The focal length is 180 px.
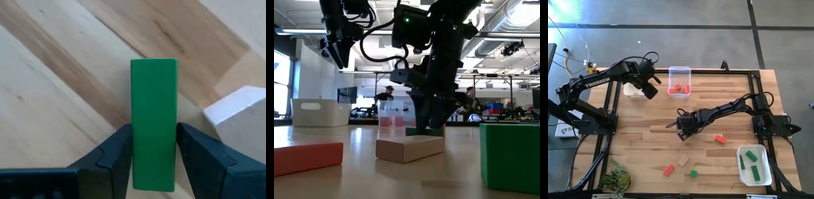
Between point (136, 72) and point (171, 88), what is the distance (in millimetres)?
19

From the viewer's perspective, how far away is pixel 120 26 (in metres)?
0.091

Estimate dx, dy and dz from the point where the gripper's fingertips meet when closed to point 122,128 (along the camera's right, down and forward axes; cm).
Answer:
(-2.2, -0.4, -1.0)

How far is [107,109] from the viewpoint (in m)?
0.098

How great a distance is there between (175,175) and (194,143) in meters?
0.034

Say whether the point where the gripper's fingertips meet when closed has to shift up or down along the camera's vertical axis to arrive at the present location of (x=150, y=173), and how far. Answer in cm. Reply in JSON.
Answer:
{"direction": "down", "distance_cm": 1.8}

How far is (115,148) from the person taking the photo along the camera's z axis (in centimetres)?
7.3

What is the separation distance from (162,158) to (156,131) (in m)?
0.014

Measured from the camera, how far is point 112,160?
0.064 metres

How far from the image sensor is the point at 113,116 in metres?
0.099

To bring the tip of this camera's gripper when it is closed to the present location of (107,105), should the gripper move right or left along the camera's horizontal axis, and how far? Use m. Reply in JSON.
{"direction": "left", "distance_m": 0.030}

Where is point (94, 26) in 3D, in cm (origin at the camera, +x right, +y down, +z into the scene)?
(-2.0, -3.7, 9.2)

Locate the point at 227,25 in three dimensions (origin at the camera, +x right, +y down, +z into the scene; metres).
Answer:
(0.046, -0.036, 0.085)

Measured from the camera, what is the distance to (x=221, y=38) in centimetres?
8.6

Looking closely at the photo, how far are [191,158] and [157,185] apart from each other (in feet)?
0.074

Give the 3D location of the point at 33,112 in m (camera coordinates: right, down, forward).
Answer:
(-0.056, 0.007, 0.103)

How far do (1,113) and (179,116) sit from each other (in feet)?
0.329

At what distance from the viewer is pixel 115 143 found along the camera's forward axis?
0.077 metres

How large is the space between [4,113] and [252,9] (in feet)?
0.464

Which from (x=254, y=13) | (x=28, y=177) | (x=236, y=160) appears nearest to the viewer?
(x=28, y=177)

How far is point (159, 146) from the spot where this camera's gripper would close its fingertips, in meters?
0.020

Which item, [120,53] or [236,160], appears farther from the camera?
[120,53]

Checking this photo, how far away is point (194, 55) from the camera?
8.9cm

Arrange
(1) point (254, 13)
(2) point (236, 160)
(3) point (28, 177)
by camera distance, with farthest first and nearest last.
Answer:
(1) point (254, 13) → (2) point (236, 160) → (3) point (28, 177)

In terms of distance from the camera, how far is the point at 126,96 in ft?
0.317

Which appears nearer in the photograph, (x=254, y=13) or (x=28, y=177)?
(x=28, y=177)

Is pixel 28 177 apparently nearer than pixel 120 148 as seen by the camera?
Yes
